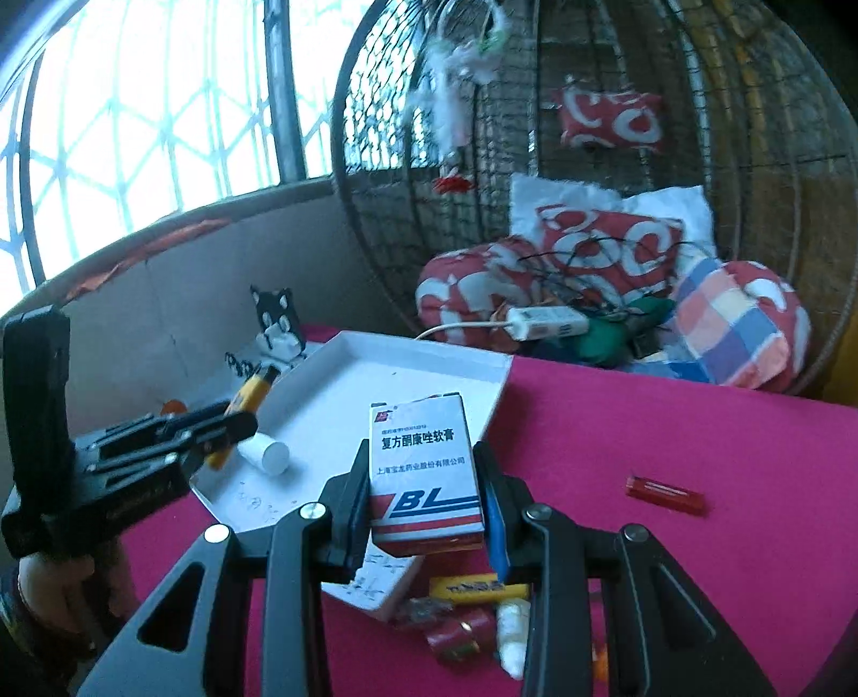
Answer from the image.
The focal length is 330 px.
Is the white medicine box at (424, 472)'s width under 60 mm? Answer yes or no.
yes

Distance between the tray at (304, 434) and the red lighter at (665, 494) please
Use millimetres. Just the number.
372

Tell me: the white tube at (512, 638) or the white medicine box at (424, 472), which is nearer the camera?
white medicine box

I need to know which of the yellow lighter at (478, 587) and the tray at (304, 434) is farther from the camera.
tray

